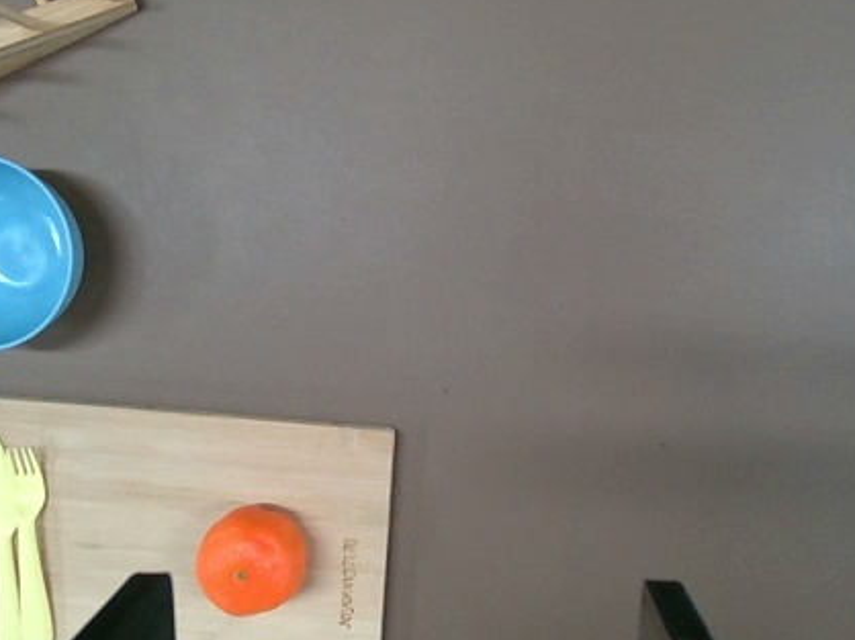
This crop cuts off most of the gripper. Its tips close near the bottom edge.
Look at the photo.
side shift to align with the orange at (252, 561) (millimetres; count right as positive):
-129
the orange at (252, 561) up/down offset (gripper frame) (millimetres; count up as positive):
-131
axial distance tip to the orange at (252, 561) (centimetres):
36.0
